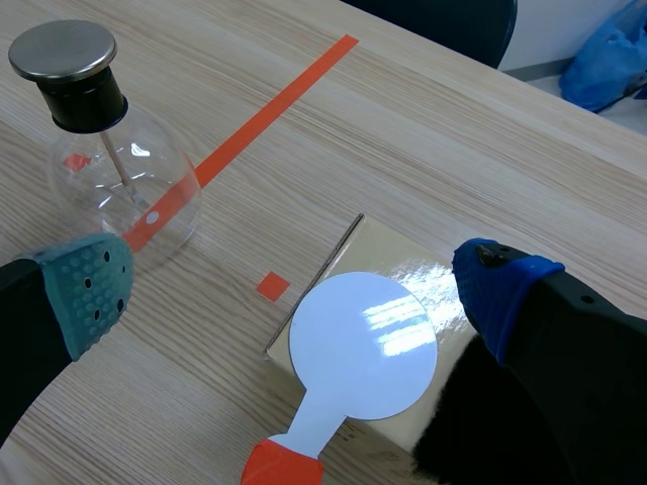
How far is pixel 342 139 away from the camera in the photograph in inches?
15.55

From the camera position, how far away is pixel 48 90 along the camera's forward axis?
0.198m

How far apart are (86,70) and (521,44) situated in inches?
63.83

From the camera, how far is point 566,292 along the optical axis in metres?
0.078

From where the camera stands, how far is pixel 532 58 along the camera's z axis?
1.509m

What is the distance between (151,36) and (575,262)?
50.6 cm

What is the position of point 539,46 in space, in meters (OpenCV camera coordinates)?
(0.791, -0.728, 1.467)

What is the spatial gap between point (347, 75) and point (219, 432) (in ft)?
1.246

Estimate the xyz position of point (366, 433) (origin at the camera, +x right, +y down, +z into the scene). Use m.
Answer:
(0.016, 0.085, 0.173)

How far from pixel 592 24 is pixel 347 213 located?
65.56 inches

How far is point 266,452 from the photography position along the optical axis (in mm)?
160

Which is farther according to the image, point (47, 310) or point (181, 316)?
point (181, 316)

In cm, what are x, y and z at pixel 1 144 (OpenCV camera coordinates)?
(-29.6, -8.6, 35.3)

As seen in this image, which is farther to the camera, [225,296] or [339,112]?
[339,112]

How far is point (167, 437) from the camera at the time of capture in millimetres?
248

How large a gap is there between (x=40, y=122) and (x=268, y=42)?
0.835ft

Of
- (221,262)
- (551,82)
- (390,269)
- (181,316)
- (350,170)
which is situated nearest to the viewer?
(390,269)

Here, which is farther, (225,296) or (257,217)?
(257,217)

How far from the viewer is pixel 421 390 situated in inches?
6.91

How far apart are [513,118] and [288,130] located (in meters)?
0.251

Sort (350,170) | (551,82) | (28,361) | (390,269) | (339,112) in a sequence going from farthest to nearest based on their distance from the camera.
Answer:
(551,82) > (339,112) > (350,170) > (390,269) > (28,361)

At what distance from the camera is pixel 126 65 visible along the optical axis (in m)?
0.423

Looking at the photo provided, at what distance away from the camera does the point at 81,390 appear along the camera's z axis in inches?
10.10
